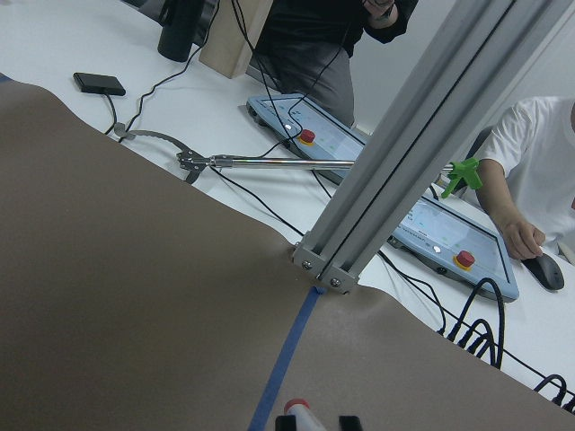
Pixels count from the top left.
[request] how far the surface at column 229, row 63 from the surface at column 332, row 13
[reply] 40.4 cm.
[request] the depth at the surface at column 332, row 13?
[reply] 120.6 cm.
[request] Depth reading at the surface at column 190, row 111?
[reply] 80.6 cm.
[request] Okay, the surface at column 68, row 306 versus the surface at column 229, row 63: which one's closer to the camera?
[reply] The surface at column 68, row 306.
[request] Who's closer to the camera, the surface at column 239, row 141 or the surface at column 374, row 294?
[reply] The surface at column 374, row 294.
